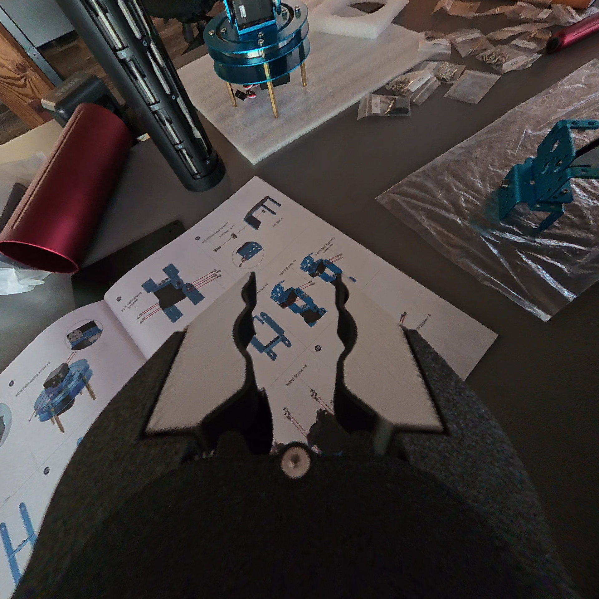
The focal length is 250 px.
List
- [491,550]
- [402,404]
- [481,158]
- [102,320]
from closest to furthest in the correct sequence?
[491,550] → [402,404] → [102,320] → [481,158]

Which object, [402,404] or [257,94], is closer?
[402,404]

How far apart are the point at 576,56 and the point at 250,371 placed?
1.680 feet

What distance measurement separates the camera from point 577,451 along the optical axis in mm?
158

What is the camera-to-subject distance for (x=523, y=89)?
28.9 centimetres

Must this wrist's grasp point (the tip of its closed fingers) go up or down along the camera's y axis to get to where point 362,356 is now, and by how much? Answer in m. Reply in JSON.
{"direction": "down", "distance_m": 0.033}

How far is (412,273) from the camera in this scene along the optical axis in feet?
0.724

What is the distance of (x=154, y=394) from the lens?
0.069m

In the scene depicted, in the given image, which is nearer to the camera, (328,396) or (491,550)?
(491,550)

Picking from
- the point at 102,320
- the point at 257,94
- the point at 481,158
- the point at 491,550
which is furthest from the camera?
the point at 257,94

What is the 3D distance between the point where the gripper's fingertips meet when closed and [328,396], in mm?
98

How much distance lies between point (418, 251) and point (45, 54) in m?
4.038

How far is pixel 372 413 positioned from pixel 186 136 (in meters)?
0.294

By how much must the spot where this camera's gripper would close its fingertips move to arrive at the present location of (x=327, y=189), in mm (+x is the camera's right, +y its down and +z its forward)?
(30, -106, 121)

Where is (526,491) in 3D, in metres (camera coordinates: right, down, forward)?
(0.046, 0.039, 0.051)

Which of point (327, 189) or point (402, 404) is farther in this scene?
point (327, 189)

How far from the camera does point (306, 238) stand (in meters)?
0.251

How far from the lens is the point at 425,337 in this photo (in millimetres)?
198

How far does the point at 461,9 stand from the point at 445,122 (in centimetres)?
24.9

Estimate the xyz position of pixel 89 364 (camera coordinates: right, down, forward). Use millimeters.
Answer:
(-179, 55, 213)

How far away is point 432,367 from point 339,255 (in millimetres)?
173

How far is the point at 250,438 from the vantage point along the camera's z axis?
0.591 feet

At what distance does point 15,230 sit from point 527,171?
1.488 feet

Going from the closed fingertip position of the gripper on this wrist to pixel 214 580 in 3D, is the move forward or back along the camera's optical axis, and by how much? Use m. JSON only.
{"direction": "back", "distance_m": 0.115}

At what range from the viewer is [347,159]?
0.286m

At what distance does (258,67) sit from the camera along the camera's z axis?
0.280 metres

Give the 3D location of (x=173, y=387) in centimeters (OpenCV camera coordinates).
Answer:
(-3.6, 2.5, 7.1)
